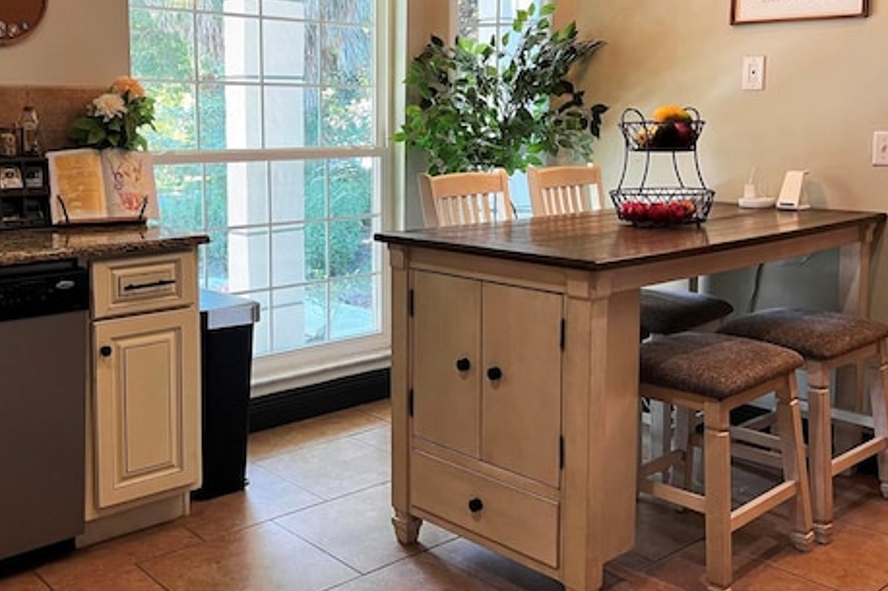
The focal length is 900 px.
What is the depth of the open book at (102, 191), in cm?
286.5
